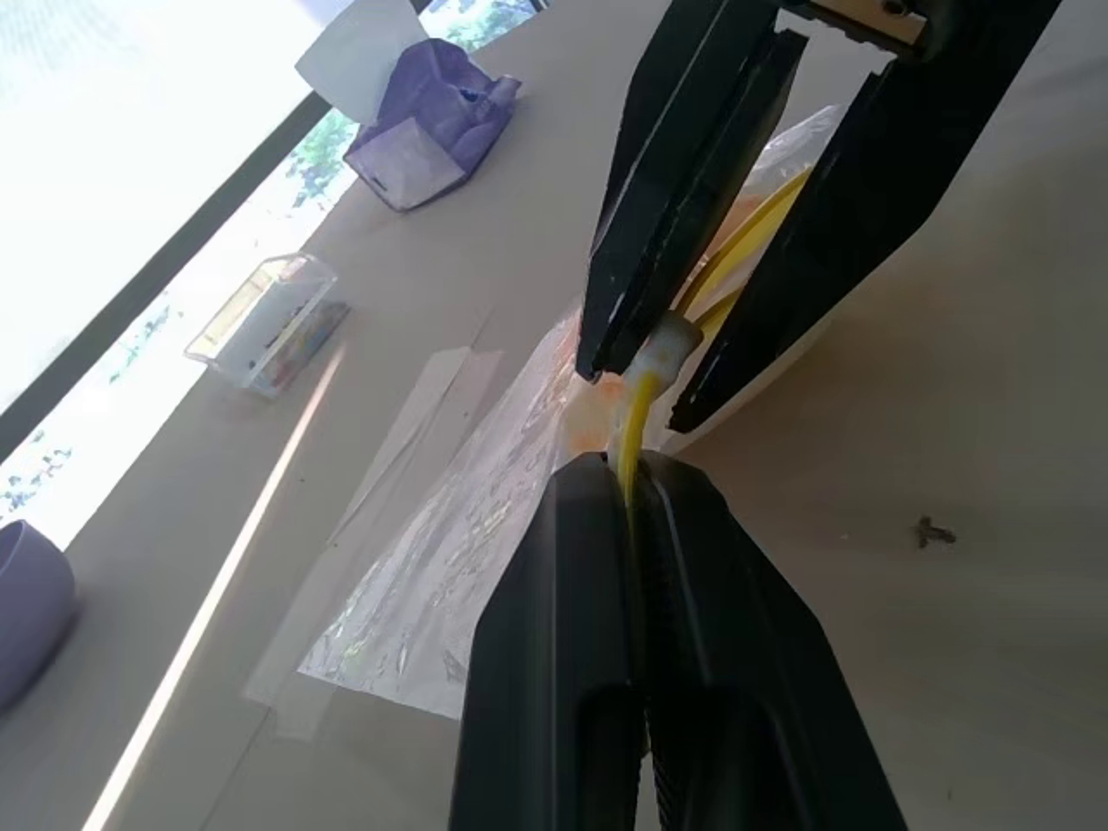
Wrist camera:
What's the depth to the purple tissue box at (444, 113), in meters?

approx. 0.48 m

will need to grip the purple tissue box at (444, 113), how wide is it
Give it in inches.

approx. 3 in

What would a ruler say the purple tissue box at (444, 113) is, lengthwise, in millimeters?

approx. 125 mm

